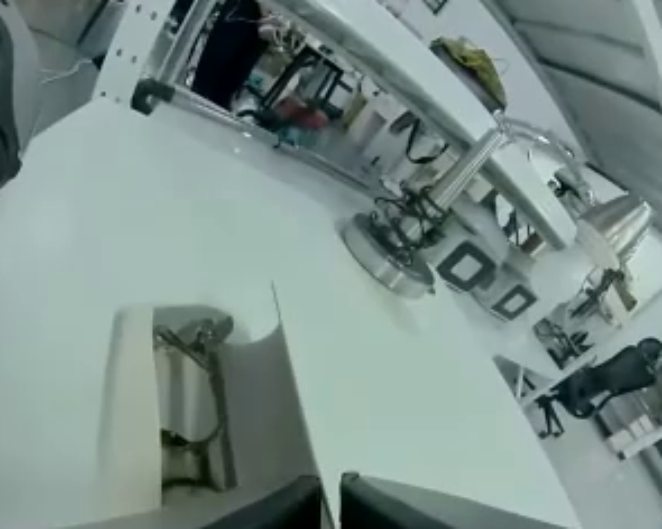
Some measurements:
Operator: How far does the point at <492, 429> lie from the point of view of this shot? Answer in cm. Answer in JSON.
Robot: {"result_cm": 31.1}
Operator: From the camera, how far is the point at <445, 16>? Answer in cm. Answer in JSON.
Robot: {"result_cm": 417.6}
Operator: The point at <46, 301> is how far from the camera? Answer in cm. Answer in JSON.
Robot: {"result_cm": 14.6}
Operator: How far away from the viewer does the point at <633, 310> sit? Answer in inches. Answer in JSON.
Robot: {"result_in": 46.2}
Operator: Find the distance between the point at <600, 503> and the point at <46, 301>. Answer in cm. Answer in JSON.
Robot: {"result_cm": 358.3}
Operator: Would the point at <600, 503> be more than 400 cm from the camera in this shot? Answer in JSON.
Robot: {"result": false}
